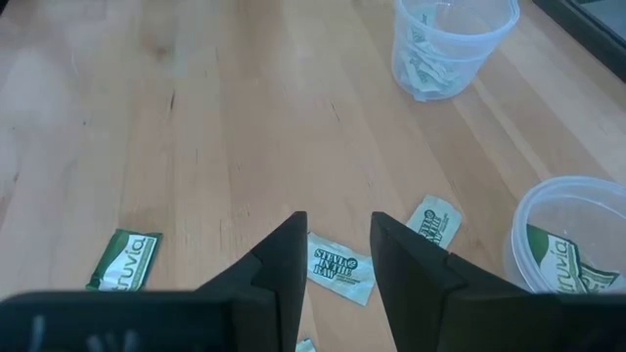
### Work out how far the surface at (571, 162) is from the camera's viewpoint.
28.4 cm

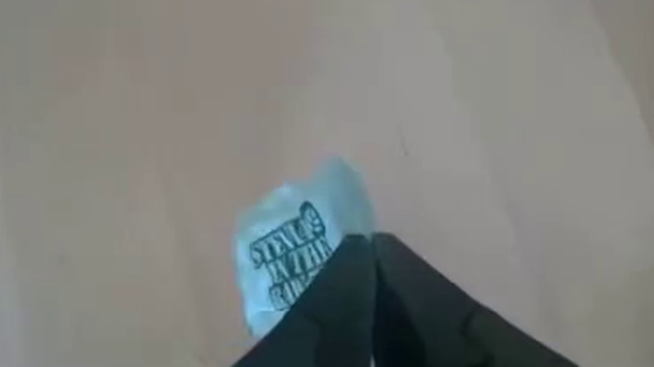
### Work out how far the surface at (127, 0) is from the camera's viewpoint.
17.9 cm

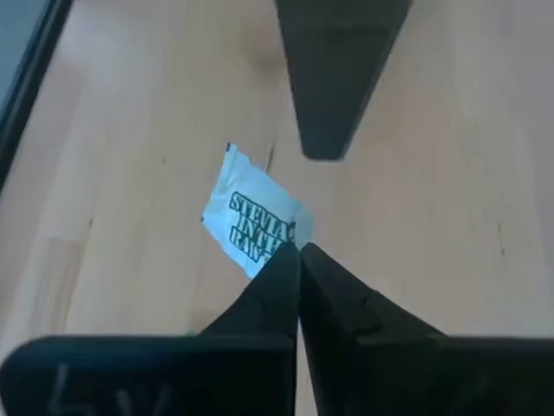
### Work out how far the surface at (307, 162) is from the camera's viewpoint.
29.7 cm

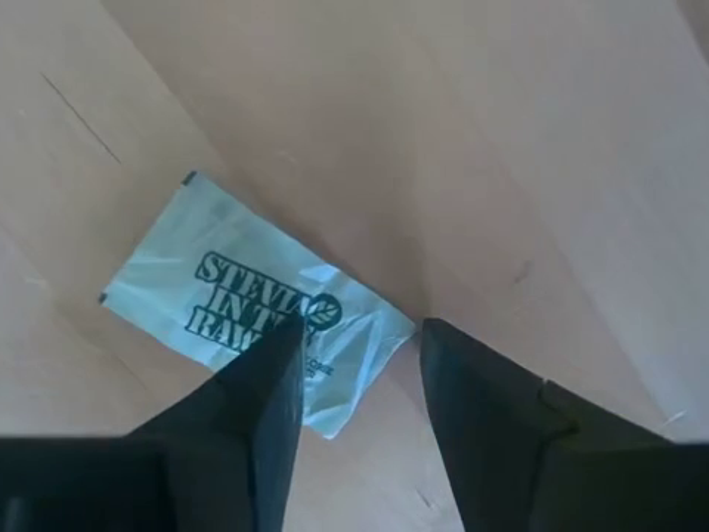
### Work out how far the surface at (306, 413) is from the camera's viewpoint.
10.8 cm

